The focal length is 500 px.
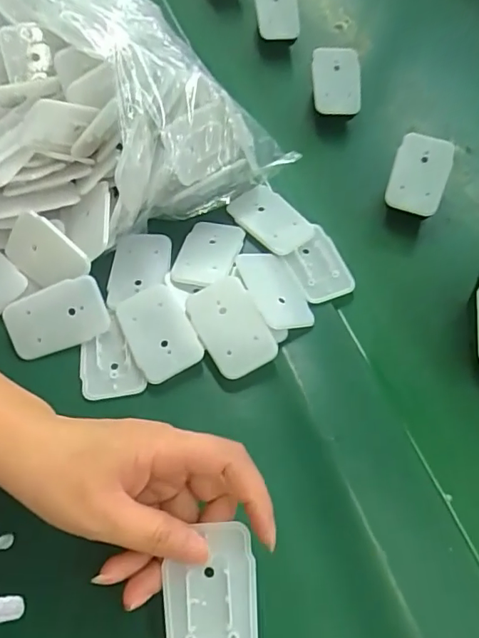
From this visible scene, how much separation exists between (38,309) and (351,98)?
1.015 feet

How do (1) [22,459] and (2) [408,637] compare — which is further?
(2) [408,637]

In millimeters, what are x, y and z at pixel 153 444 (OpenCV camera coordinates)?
(-41, 59, 238)

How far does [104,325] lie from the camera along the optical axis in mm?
356

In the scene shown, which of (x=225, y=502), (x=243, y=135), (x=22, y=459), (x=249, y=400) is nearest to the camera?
(x=22, y=459)

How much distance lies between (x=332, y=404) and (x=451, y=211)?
0.20 m

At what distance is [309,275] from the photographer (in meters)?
0.37

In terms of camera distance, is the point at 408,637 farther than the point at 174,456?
Yes

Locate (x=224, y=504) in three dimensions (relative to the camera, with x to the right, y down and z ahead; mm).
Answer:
(-8, 95, 259)

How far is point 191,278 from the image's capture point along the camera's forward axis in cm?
37.1

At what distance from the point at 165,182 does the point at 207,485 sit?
8.57 inches

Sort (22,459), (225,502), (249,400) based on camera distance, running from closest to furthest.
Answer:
(22,459) → (225,502) → (249,400)

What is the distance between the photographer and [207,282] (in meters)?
0.36

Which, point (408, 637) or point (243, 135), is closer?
point (408, 637)

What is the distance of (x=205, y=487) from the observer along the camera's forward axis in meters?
0.26

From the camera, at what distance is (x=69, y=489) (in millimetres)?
227

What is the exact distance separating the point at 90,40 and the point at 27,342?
0.717 feet

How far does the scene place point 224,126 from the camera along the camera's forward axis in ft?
1.18

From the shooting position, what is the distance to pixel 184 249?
38.7cm

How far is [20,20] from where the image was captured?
1.180 feet

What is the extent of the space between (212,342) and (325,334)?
82 millimetres

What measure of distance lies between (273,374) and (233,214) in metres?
0.14

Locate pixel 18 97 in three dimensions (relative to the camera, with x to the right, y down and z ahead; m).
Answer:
(-0.162, -0.163, 0.369)
